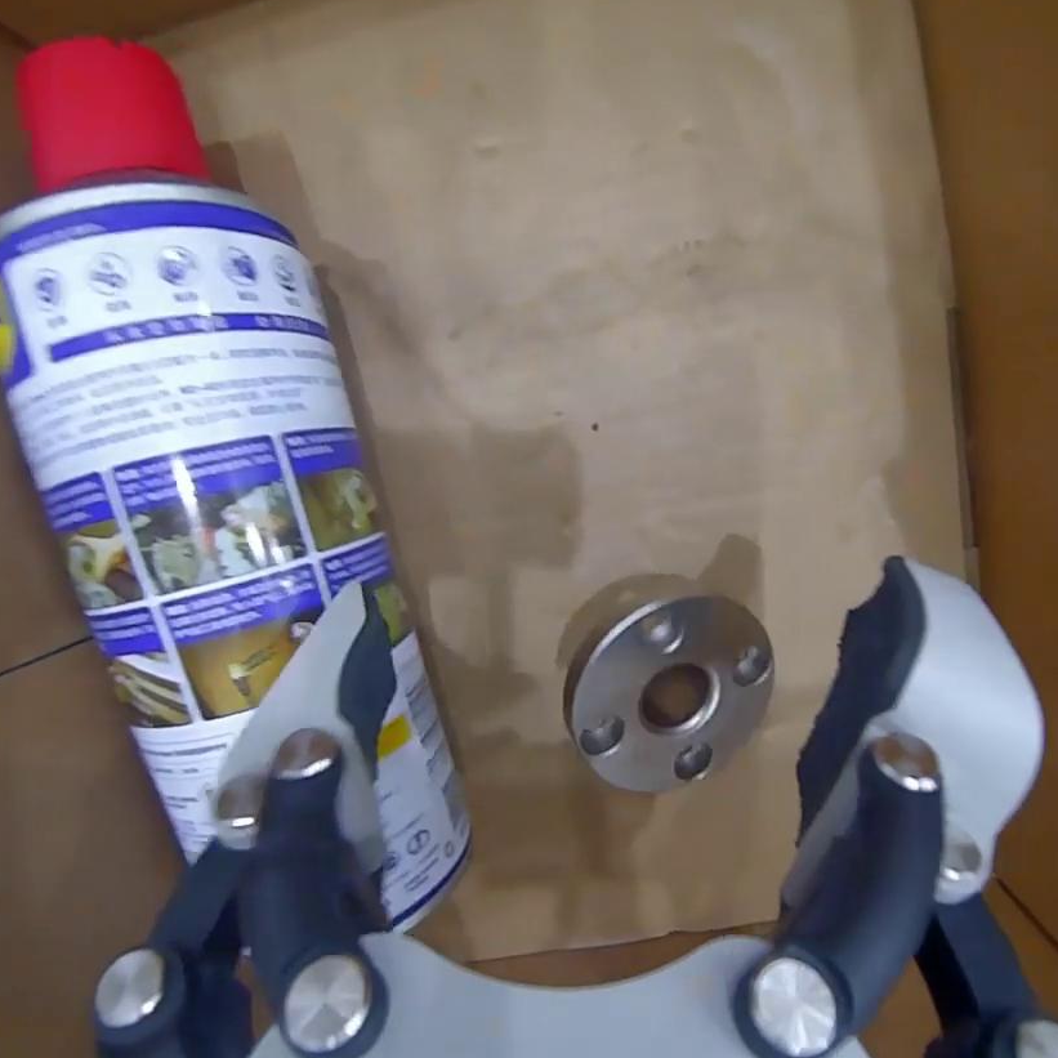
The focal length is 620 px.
Side to side, the width of the metal flange at pixel x=668, y=699 is about 56 mm.
The spray can at pixel x=210, y=529 and the metal flange at pixel x=668, y=699 sit about 110 mm from each other.
